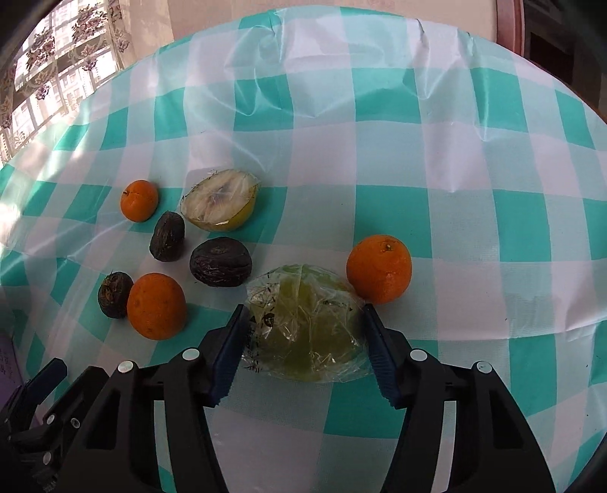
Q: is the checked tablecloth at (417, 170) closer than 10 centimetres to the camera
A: No
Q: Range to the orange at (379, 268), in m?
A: Roughly 0.113 metres from the viewpoint.
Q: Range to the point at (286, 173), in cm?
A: That's 19.4 centimetres.
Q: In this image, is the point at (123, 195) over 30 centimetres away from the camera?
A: No
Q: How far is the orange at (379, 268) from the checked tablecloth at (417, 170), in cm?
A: Straight line: 9.9 centimetres.
